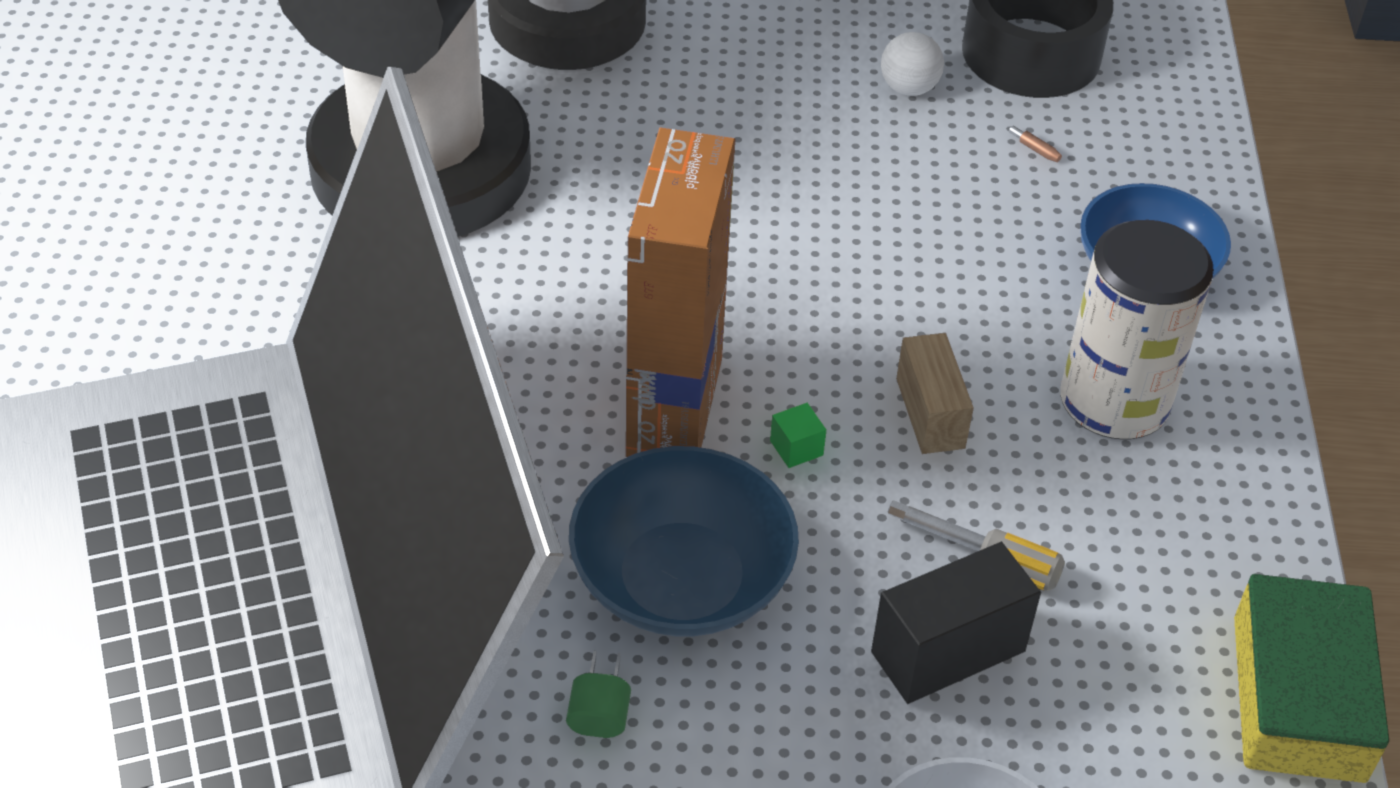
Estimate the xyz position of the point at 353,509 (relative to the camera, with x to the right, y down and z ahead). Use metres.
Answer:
(-0.185, 0.062, 1.086)

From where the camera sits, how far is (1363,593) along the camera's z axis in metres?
1.075

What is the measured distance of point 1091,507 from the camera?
1.159m

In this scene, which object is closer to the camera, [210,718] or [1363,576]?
[210,718]

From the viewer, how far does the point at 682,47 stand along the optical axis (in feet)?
4.665

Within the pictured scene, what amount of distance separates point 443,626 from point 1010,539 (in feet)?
1.078

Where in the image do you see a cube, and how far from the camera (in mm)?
(798, 435), 1157 mm

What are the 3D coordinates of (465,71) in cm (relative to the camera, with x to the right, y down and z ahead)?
(-14.3, -19.7, 124.0)

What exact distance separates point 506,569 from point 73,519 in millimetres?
332

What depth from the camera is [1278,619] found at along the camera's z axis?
1062mm

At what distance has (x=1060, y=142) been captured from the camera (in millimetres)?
1368

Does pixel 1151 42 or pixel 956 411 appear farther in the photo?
pixel 1151 42

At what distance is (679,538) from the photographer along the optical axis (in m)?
1.129

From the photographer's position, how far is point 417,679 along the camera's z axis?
991 millimetres

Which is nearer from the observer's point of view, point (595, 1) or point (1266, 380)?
point (1266, 380)

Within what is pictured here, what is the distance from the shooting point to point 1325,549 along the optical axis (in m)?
1.144

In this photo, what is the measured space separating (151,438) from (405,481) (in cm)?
21.2

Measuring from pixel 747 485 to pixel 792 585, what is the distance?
2.39 inches
